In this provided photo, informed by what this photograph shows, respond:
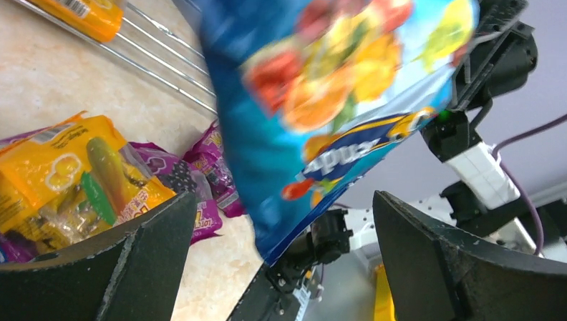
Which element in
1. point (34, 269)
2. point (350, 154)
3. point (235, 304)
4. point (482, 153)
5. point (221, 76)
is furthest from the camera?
point (235, 304)

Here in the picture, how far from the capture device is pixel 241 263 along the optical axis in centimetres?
55.3

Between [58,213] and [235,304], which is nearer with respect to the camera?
[58,213]

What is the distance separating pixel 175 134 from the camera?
587 millimetres

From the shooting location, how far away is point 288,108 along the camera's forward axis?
0.155 m

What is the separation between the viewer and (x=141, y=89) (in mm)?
575

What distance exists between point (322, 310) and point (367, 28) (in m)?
0.633

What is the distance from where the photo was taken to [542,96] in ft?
2.190

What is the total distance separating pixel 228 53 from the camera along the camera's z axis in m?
0.137

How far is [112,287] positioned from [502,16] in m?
0.322

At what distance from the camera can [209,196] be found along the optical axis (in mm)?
482

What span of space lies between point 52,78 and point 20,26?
93 millimetres

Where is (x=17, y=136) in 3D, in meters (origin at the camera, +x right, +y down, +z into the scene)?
(-0.285, -0.025, 0.327)

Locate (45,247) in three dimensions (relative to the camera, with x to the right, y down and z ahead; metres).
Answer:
(-0.207, 0.076, 0.267)

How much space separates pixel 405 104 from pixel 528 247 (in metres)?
0.487

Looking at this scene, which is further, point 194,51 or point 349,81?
point 194,51

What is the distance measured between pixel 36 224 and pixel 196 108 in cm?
45.6

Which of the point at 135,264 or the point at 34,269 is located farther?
the point at 135,264

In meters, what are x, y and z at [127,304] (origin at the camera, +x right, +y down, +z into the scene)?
(-0.043, 0.040, 0.085)

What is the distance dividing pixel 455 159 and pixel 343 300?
0.467 metres

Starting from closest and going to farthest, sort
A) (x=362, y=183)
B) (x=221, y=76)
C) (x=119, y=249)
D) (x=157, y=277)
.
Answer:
(x=119, y=249) < (x=157, y=277) < (x=221, y=76) < (x=362, y=183)

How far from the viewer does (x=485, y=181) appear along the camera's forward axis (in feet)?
1.511

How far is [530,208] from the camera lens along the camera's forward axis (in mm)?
469
